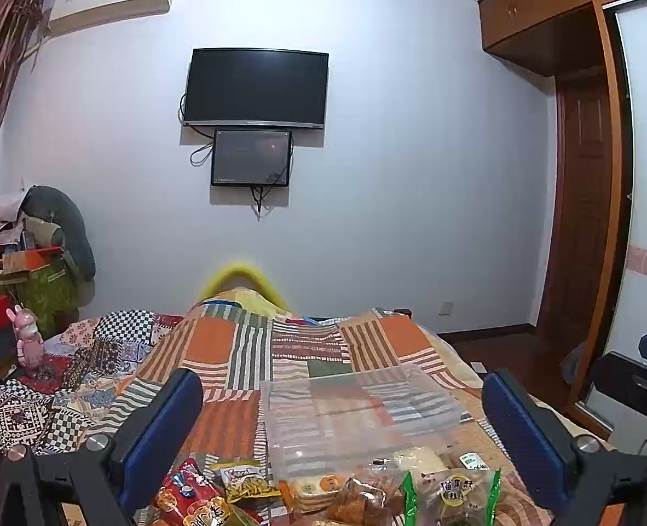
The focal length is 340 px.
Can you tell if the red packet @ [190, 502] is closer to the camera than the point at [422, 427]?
Yes.
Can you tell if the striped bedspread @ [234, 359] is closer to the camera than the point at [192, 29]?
Yes.
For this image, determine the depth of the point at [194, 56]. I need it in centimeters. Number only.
140.3
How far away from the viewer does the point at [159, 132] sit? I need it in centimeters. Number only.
151.6
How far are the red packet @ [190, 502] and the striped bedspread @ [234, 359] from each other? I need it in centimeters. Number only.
49.7
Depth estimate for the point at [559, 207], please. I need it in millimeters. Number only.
1956
